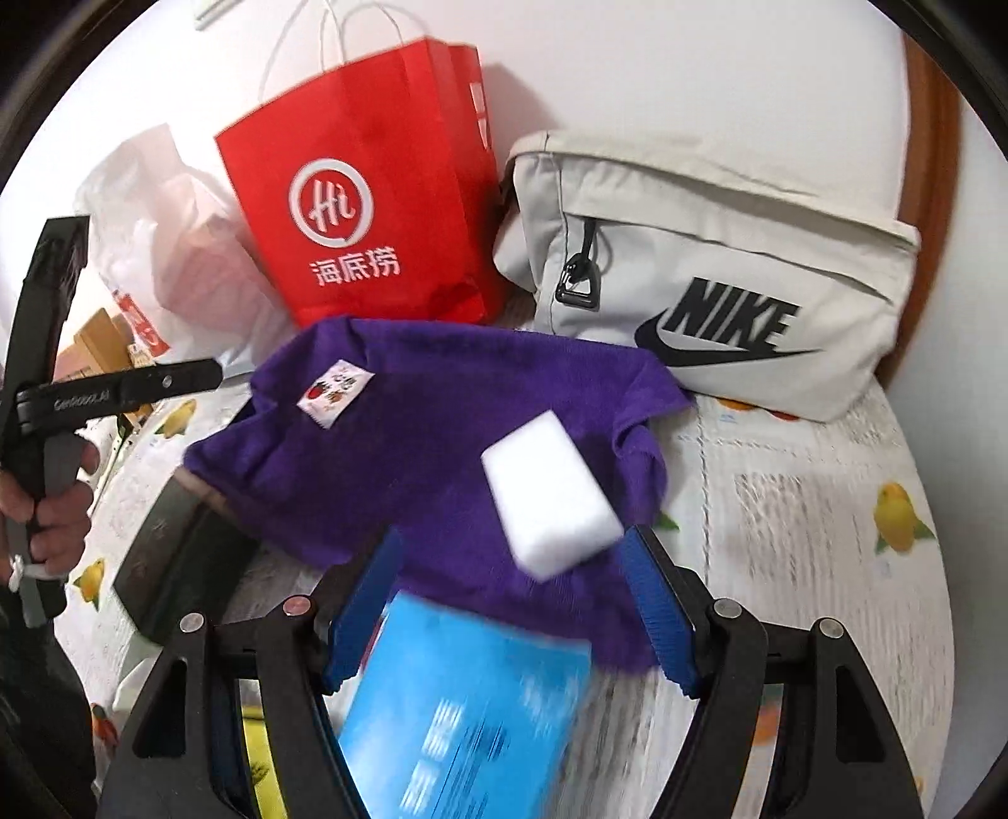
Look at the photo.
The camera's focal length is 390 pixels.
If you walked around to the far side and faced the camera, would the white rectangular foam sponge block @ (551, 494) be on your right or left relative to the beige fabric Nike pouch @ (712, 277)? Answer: right
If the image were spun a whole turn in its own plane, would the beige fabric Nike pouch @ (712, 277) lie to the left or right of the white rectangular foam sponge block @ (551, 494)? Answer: right
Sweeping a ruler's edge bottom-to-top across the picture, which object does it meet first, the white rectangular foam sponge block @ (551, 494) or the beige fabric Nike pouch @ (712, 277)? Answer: the white rectangular foam sponge block
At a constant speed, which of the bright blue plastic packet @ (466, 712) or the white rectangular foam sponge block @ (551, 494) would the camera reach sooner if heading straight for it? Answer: the bright blue plastic packet
